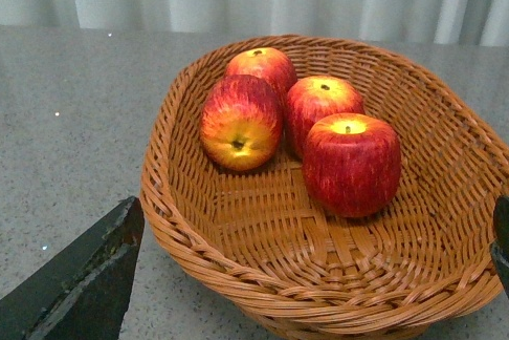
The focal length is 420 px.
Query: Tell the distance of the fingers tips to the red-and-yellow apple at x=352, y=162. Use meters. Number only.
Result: 0.164
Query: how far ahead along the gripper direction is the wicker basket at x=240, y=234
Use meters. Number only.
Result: 0.122
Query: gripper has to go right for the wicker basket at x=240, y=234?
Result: No
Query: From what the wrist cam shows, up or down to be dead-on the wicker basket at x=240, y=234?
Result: down
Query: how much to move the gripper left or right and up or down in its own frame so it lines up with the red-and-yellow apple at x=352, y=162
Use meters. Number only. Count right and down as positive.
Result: [0.040, 0.086]
